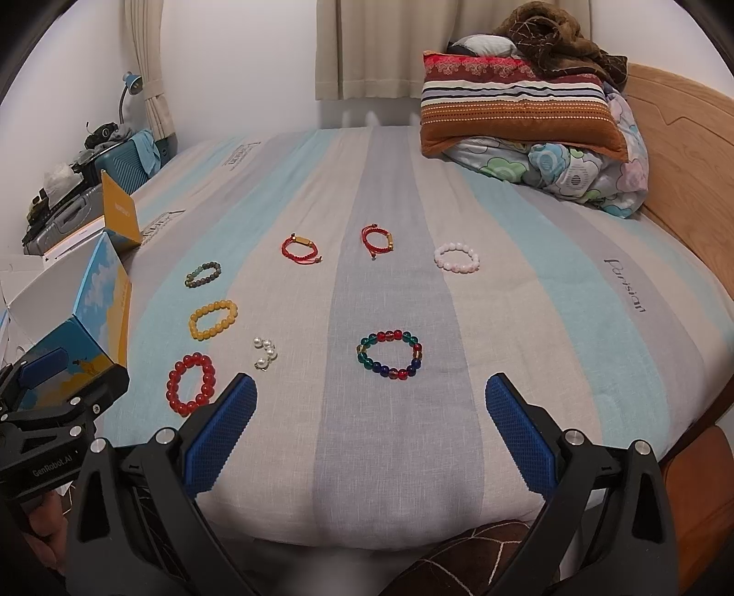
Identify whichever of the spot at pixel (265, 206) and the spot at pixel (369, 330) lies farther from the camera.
The spot at pixel (265, 206).
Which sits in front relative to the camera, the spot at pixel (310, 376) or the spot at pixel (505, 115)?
The spot at pixel (310, 376).
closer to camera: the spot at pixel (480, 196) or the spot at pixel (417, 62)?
The spot at pixel (480, 196).
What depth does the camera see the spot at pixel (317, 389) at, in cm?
Around 26.1 cm.
